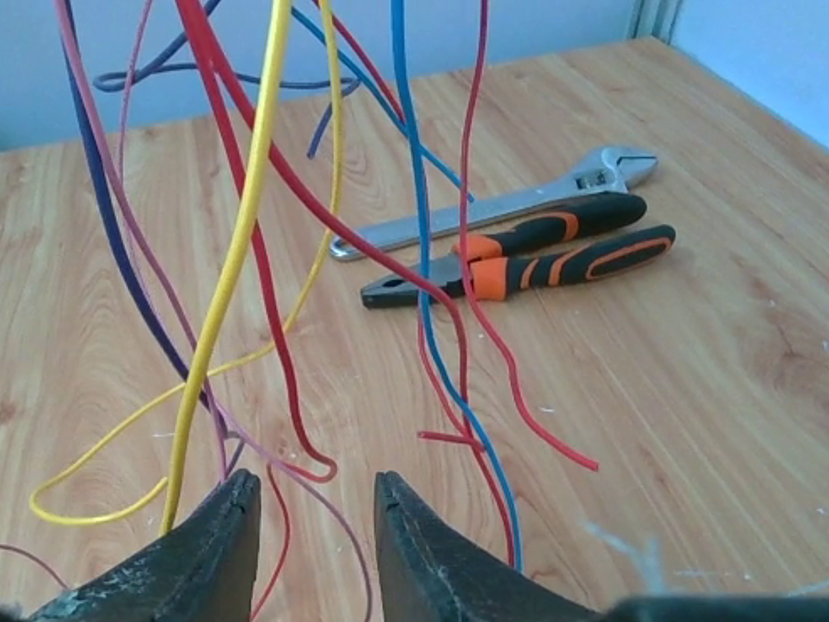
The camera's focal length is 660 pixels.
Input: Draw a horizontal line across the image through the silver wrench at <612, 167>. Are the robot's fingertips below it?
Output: Yes.
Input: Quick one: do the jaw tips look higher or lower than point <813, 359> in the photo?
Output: Lower.
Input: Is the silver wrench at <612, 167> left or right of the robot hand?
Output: Right.
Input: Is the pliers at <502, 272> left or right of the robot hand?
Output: Right.
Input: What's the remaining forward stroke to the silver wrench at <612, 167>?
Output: ~34.2 centimeters.
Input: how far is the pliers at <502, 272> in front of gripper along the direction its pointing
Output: ~23.0 centimeters.
